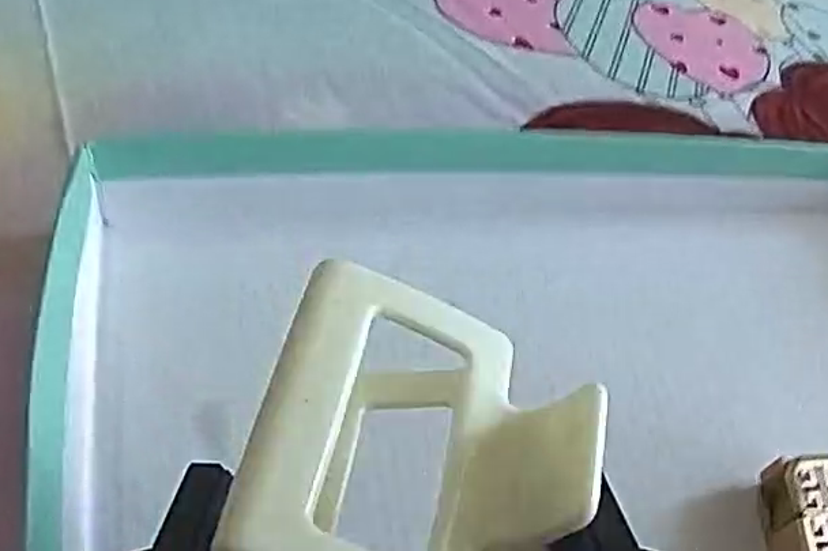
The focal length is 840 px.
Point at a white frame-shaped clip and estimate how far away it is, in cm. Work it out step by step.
Pixel: (522, 476)
Endpoints: (253, 427), (551, 545)
Apparent size = √((551 − 253)² + (545 − 427)²) = 321 px
Actual size ≈ 4.2 cm
Distance = focal length × actual size / apparent size = 840 × 4.2 / 321 = 11.0 cm
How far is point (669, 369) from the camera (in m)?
0.22
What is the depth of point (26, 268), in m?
0.21
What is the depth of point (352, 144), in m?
0.21
